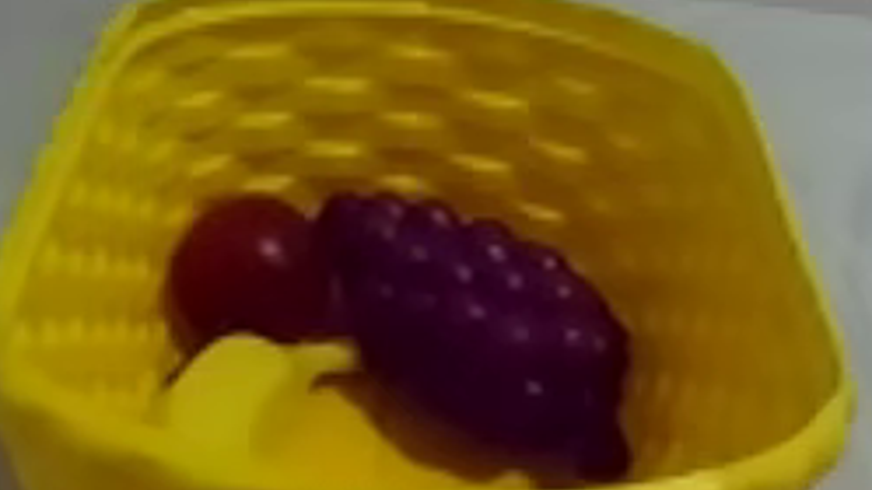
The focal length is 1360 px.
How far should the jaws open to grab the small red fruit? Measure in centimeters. 4.7 cm
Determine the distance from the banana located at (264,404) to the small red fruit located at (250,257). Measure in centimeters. 4.7 cm
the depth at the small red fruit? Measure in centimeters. 40.4 cm
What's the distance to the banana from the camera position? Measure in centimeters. 38.2 cm
